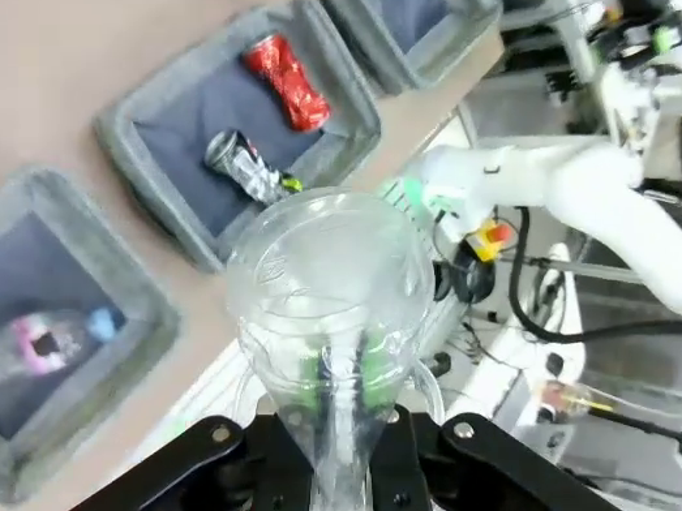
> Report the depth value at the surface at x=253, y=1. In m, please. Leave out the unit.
0.520
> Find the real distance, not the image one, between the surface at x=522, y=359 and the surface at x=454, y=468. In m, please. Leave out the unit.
1.159
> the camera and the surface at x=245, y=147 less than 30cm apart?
No
